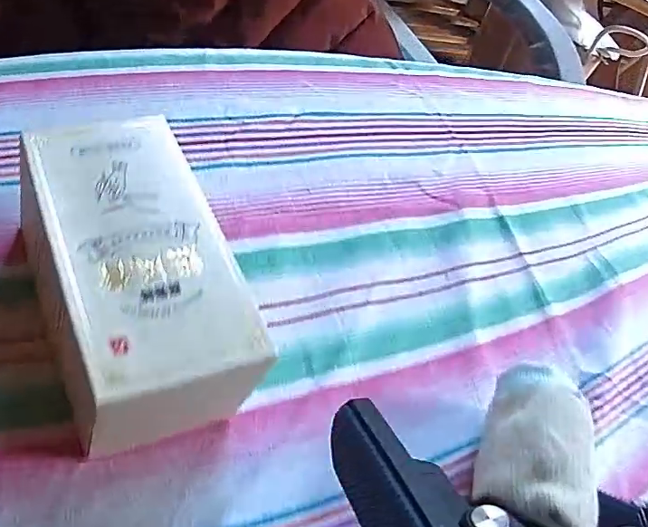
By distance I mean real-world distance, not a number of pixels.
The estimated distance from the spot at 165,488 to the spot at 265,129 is 17.7 cm.
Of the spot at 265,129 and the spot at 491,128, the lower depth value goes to the spot at 265,129.
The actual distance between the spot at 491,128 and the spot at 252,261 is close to 21.5 cm.
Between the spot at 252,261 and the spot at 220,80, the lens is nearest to the spot at 252,261.
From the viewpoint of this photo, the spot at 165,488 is 16.0 cm away.
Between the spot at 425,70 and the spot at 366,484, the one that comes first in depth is the spot at 366,484.
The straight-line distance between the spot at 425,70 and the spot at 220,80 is 16.2 cm.
